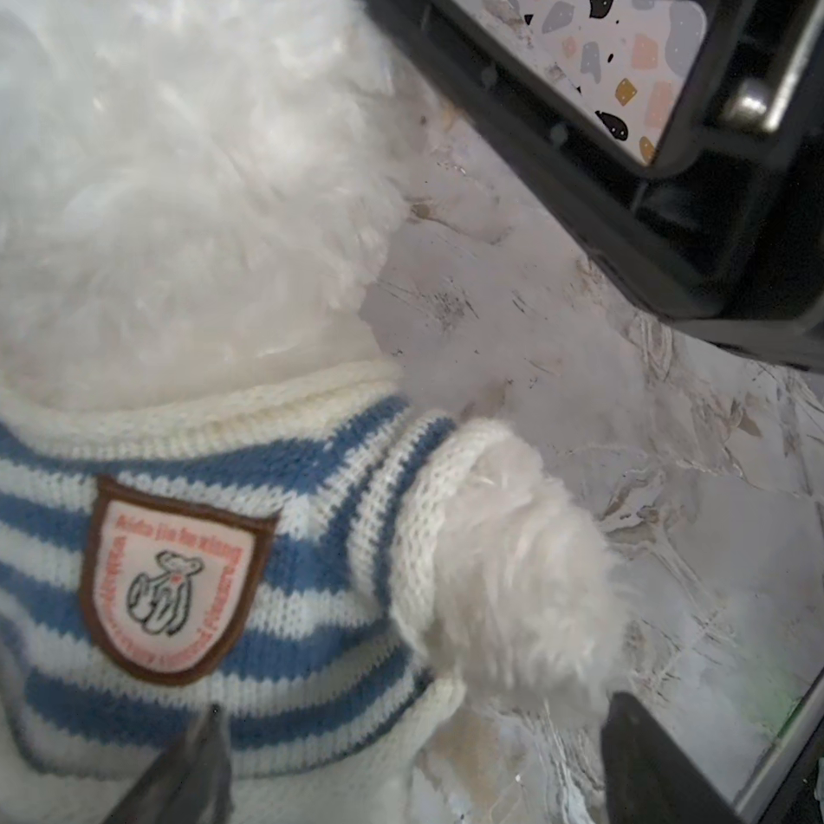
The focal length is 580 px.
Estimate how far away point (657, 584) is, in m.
0.303
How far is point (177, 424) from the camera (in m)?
0.112
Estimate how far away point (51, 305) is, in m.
0.104
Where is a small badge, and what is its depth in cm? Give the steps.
Location: (174, 560)
Edges: (142, 679), (186, 504)
Span in pixels = sqrt((186 - 142)^2 + (679 - 504)^2) = 180 px
Real span: about 3.4 cm
Depth = focal length * real span / span in pixels = 580 * 3.4 / 180 = 11.0 cm
